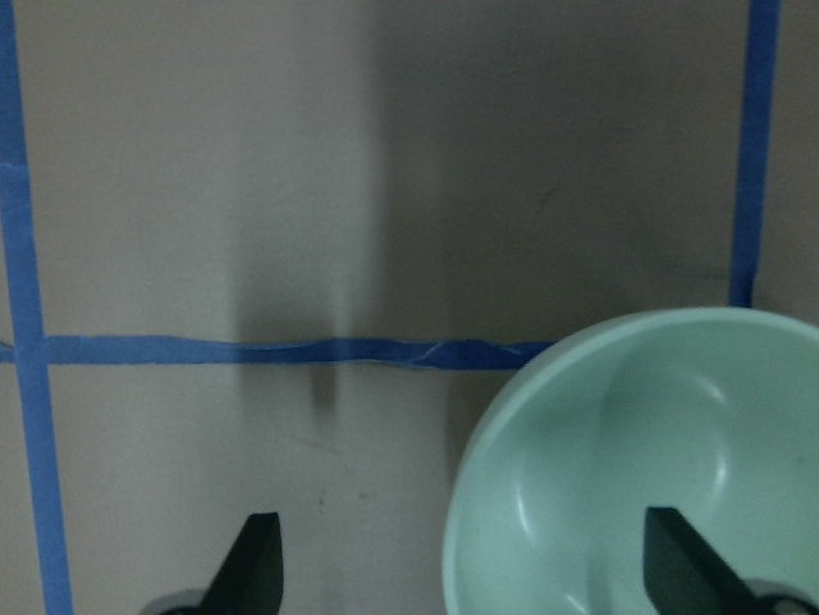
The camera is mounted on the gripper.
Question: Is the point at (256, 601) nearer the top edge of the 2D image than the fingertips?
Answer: No.

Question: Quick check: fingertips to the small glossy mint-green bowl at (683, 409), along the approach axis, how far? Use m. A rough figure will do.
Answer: Still 0.03 metres.

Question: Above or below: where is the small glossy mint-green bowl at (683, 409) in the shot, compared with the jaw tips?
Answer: In the shot, the small glossy mint-green bowl at (683, 409) is above the jaw tips.

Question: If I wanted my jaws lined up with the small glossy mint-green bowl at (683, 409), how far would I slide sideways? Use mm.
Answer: Close to 74 millimetres right.

